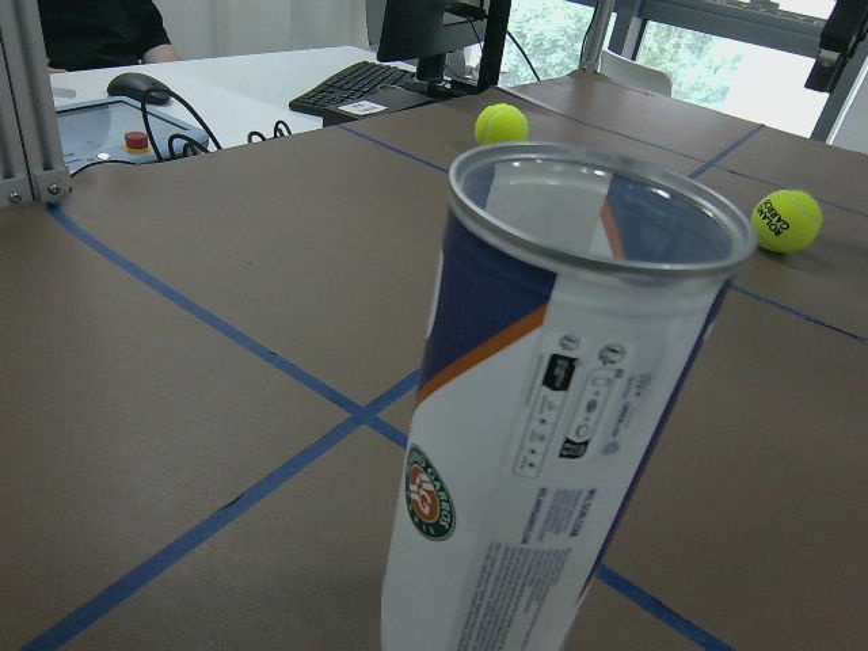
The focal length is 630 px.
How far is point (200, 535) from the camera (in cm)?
30.1
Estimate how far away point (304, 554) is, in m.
0.301
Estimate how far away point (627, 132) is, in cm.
103.0
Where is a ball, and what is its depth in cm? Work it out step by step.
Location: (788, 217)
Edge pixels: (778, 192), (797, 250)
Size in the image = sqrt((797 - 778)^2 + (250 - 192)^2) = 61 px
Actual size: about 6.6 cm
Depth = focal length * actual size / size in the image = 630 * 6.6 / 61 = 68.2 cm
